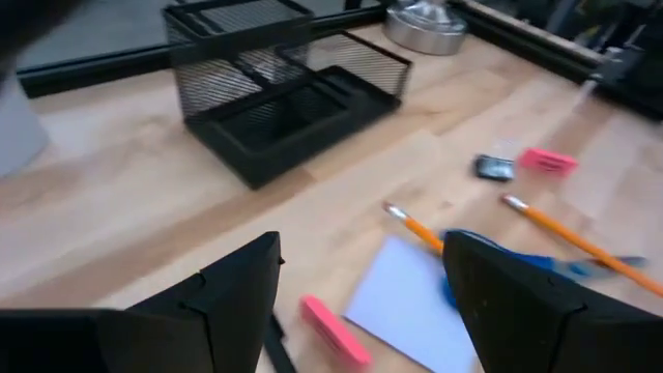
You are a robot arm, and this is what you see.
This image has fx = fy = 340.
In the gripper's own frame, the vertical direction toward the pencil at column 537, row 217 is down.
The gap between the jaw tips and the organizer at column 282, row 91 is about 0.230 m.
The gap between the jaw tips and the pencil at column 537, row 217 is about 0.240 m.
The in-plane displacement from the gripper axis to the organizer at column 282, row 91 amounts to 0.058 m to the left and 0.036 m up.
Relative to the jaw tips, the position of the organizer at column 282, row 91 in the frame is higher.
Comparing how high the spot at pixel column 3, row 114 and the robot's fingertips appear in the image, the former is higher.
